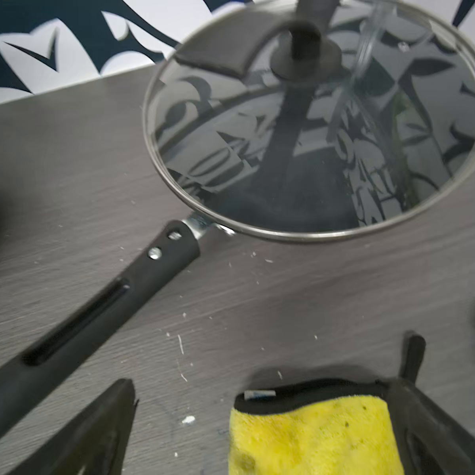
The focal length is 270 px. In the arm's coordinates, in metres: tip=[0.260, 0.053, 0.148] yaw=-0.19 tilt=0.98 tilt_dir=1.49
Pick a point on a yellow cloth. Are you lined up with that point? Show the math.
Yellow cloth: at (313, 436)
Spot straight below the gripper: (293, 394)
Gap right in the picture ≈ 0.013 m
Gap up in the picture ≈ -0.025 m
Picture right, in the arm's axes = (cos(yaw), sin(yaw)) = (cos(-0.19), sin(-0.19)) = (0.982, -0.189)
Picture up, in the arm's axes = (-sin(yaw), cos(yaw)) = (0.189, 0.982)
Move = gap right × picture right + gap up × picture up = 0.013 × (0.982, -0.189) + (-0.025) × (0.189, 0.982) = (0.008, -0.027) m
New position = tip + move = (0.260, 0.053) + (0.008, -0.027) = (0.268, 0.026) m
Distance to move = √(0.008² + (-0.027)²) = 0.028 m
Lined up (within 0.02 m)? 0.028 ≥ 0.02, so no
